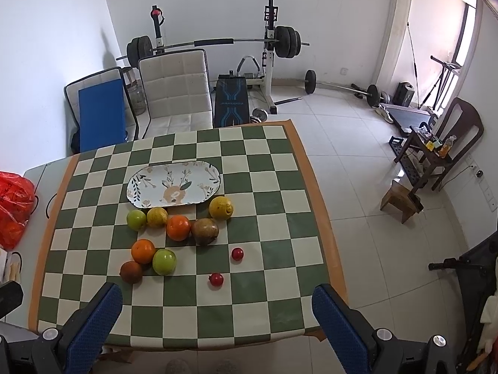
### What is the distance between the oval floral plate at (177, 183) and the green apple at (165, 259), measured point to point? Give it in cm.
24.5 centimetres

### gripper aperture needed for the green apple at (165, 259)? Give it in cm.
5.5 centimetres

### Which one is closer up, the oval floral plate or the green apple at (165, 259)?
The green apple

